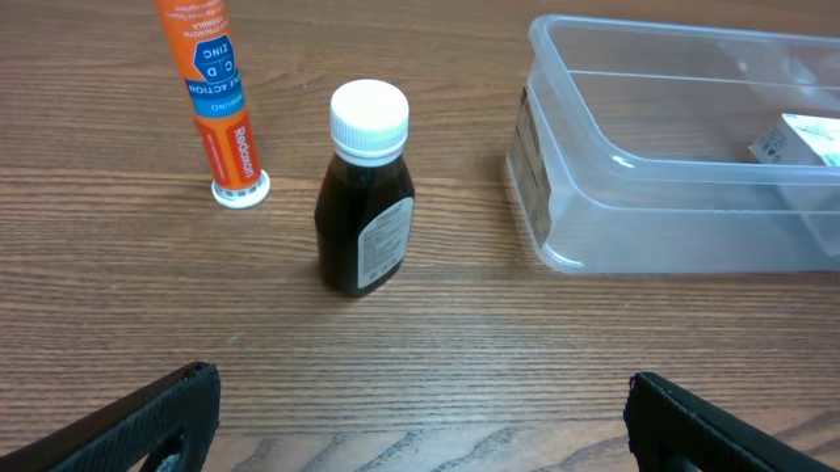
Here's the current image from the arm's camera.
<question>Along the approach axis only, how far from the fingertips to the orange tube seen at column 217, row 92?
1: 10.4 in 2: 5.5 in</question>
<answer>2</answer>
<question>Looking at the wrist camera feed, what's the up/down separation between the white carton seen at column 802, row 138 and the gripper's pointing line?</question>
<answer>0.2 in up</answer>
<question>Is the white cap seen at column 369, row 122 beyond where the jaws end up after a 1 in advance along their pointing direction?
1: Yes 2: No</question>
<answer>1</answer>
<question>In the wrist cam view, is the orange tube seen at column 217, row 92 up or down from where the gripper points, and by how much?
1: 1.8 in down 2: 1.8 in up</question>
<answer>2</answer>
